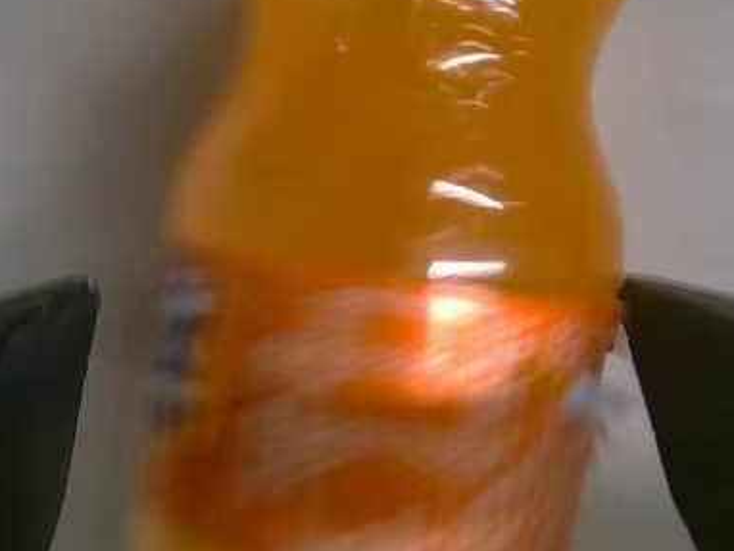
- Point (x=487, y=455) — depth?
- 81 millimeters
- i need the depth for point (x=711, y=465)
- 84 millimeters
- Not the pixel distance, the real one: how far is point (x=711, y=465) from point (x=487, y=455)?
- 23 millimeters
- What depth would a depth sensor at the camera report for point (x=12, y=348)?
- 73 millimeters
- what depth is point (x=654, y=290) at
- 96 millimeters
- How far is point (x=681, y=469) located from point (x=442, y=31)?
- 55 millimeters
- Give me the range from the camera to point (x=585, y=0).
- 91 millimeters
